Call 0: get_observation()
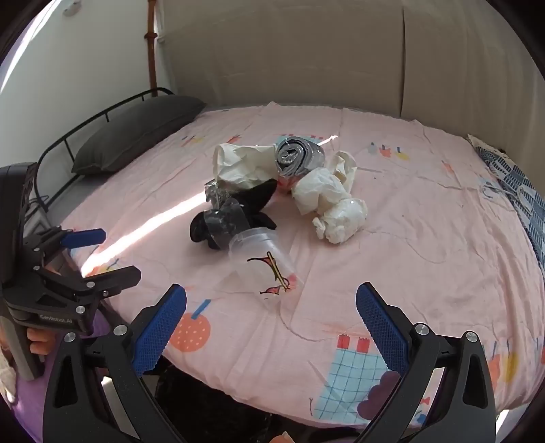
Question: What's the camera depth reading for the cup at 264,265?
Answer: roughly 0.193 meters

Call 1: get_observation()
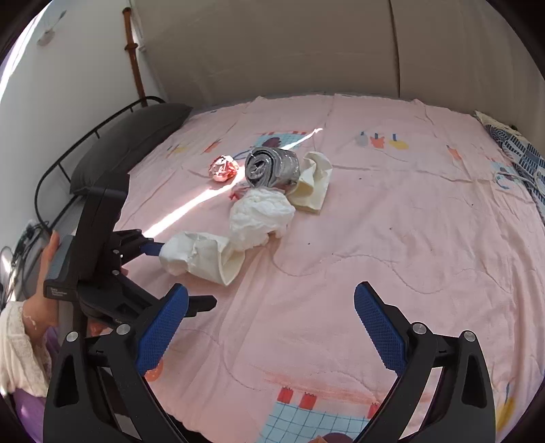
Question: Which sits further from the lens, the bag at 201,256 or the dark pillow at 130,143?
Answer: the dark pillow

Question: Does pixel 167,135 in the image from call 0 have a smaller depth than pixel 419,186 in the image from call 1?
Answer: nope

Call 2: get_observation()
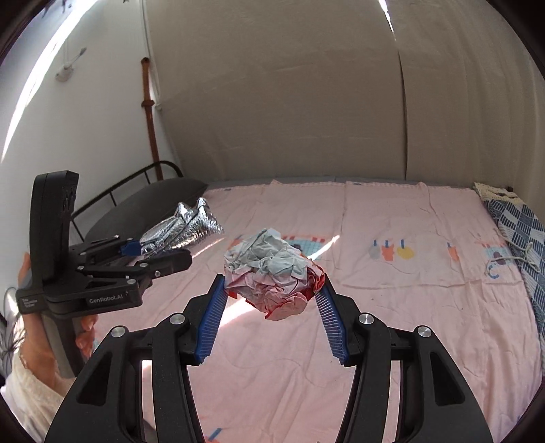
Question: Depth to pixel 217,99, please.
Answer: roughly 0.822 meters

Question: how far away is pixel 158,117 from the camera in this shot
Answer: roughly 1.001 meters

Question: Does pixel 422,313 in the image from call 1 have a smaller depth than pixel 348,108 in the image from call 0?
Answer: yep

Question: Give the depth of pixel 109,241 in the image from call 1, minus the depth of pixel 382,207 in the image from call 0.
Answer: -0.109 meters

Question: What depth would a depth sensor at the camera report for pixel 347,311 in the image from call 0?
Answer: roughly 0.190 meters

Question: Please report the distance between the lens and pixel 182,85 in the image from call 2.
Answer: roughly 0.830 meters

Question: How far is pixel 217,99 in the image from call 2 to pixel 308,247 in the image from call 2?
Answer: roughly 0.788 meters

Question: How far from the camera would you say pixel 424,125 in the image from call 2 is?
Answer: roughly 0.548 meters

